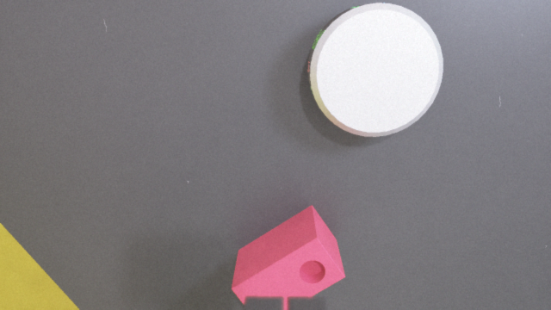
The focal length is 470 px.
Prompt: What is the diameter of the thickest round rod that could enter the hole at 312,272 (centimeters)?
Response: Around 2 cm

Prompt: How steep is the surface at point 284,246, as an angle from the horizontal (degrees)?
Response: Around 90 deg

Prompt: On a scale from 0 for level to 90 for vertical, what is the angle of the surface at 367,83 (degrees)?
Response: Around 0 deg

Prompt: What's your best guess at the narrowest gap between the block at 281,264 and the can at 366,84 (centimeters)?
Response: Around 7 cm

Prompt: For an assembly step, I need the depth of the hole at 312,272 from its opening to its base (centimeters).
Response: Around 1 cm

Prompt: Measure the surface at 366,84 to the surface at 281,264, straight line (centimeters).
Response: Around 13 cm

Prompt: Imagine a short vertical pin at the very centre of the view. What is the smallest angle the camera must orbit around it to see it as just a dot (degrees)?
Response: Around 17 deg

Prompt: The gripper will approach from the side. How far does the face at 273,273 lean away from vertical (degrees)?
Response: Around 90 deg

